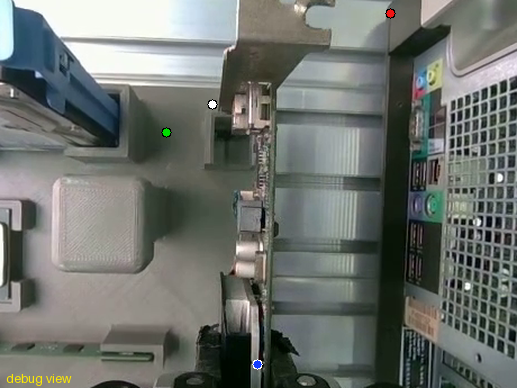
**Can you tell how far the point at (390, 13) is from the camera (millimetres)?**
272

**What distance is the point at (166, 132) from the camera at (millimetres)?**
266

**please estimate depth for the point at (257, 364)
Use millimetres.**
127

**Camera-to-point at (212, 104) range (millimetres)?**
269

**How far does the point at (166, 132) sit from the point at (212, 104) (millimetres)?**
33

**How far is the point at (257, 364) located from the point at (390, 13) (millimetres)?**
226

